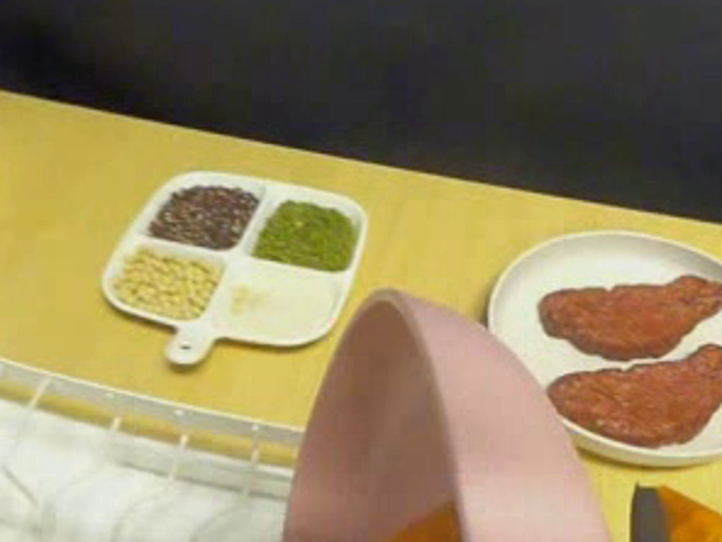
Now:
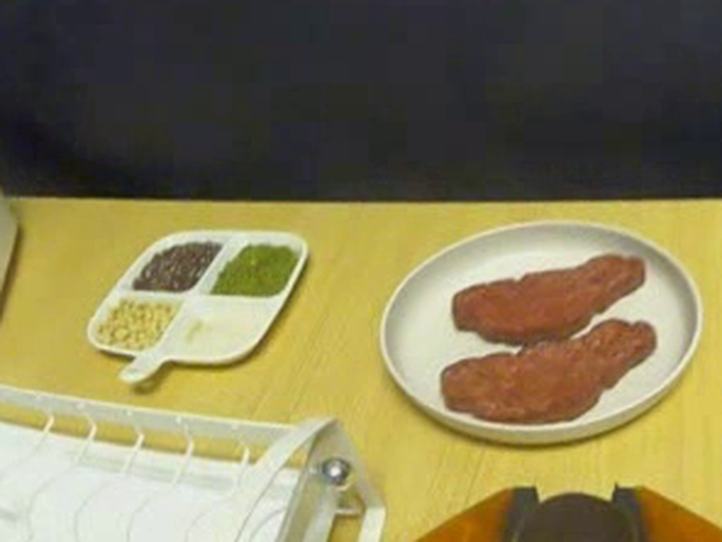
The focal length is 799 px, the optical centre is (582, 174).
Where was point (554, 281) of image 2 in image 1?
[645, 297]
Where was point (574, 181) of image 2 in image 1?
[590, 179]
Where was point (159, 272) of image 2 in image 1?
[183, 218]
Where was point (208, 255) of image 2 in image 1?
[243, 206]
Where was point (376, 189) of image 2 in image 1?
[401, 154]
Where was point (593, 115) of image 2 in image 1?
[650, 123]
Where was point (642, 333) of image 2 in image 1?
out of view
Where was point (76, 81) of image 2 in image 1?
out of view
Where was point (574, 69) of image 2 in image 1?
[650, 75]
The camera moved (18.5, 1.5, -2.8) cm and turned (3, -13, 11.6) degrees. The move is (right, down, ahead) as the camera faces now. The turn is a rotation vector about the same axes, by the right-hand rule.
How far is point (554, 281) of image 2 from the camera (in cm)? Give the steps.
In image 1: (645, 297)
Lens distortion: too large to triangulate
Depth by eye ~ 48.8 cm
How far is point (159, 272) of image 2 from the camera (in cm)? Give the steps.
In image 1: (183, 218)
Lens distortion: too large to triangulate
Depth by eye ~ 53.6 cm
